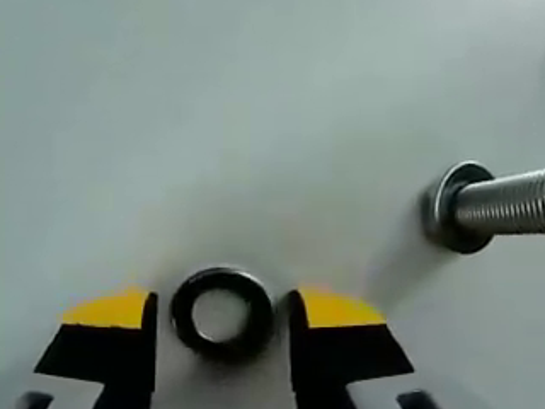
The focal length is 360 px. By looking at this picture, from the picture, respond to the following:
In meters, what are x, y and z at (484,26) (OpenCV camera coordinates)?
(0.121, -0.088, 0.155)

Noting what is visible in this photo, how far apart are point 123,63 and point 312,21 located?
8.4cm

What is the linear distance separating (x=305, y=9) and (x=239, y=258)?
0.11 metres

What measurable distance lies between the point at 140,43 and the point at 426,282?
0.520 feet

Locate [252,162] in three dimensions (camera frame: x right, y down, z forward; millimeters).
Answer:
(-7, -16, 136)

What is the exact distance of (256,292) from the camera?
0.437 ft

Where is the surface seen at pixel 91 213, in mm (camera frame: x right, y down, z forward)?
(-69, 6, 127)

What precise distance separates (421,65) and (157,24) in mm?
121

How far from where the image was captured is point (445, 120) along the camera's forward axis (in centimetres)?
14.8

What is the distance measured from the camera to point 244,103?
136 mm

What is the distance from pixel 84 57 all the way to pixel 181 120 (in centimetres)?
5.3

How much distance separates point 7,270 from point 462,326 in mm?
202

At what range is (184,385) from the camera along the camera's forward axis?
0.427ft

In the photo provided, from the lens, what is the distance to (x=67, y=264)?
0.12 meters

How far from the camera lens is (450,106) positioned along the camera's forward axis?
5.87 inches

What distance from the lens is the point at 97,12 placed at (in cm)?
12.9

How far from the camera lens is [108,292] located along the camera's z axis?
0.419ft

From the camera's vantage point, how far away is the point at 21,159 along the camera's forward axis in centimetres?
12.3
